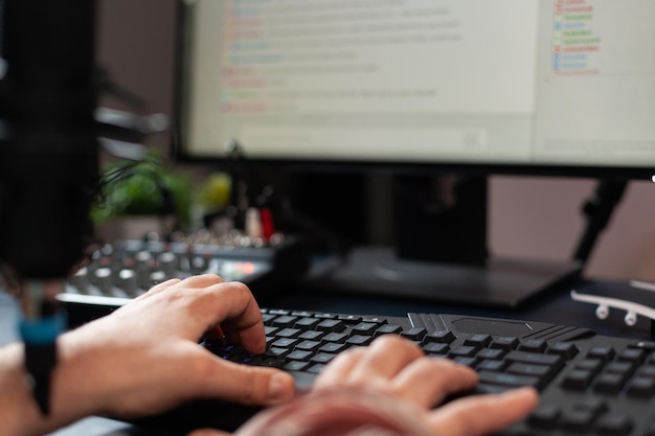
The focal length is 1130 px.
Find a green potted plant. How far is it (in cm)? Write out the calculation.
Pixel: (141, 199)
Edge pixels: (91, 210), (192, 189)
Span in the image = √((192 - 91)² + (210 - 189)²) = 103 px
Actual span ≈ 11.1 cm
Depth = focal length × actual span / span in the image = 1130 × 11.1 / 103 = 121.8 cm
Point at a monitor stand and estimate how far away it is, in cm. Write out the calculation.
Pixel: (444, 254)
Edge pixels: (312, 277), (580, 265)
Span in the image = √((580 - 312)² + (277 - 265)²) = 268 px
Actual span ≈ 25.9 cm
Depth = focal length × actual span / span in the image = 1130 × 25.9 / 268 = 109.2 cm
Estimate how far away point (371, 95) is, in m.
1.034
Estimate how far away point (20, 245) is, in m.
0.556
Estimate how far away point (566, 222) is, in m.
1.386
